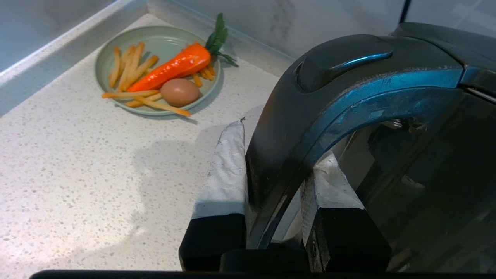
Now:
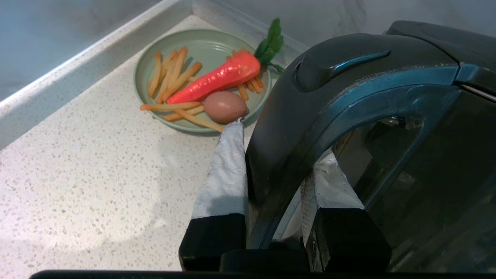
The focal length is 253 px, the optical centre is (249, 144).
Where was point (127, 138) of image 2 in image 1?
[92, 125]
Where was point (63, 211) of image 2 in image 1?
[34, 191]
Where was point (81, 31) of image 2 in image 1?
[39, 28]
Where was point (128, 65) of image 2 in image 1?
[88, 60]
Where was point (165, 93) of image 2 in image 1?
[125, 83]
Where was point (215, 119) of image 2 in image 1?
[172, 103]
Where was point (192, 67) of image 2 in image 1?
[149, 59]
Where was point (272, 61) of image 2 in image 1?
[220, 51]
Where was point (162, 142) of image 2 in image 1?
[125, 126]
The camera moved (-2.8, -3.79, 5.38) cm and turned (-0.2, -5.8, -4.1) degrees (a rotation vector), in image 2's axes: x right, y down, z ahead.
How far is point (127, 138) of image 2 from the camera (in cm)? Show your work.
In image 1: (92, 125)
Lens distortion: small
Without the rotation = (92, 125) rotated by (0.2, 5.8, 4.1) degrees = (127, 115)
Parallax in y = 115 - 138 = -23 px
Pixels from centre = 115 - 144 = -29 px
Depth = (focal length * move down - pixels from centre * move ahead) / parallax = (253 * (-3.79) - (-29) * 5.38) / (-23) = (-958.87 - (-156.02)) / (-23) = -802.85 / (-23) = 34.9 cm
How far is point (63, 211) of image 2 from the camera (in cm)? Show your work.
In image 1: (34, 191)
Lens distortion: small
Without the rotation = (34, 191) rotated by (0.2, 5.8, 4.1) degrees = (72, 173)
Parallax in y = 173 - 211 = -38 px
Pixels from centre = 173 - 144 = 29 px
Depth = (focal length * move down - pixels from centre * move ahead) / parallax = (253 * (-3.79) - 29 * 5.38) / (-38) = (-958.87 - 156.02) / (-38) = -1114.89 / (-38) = 29.3 cm
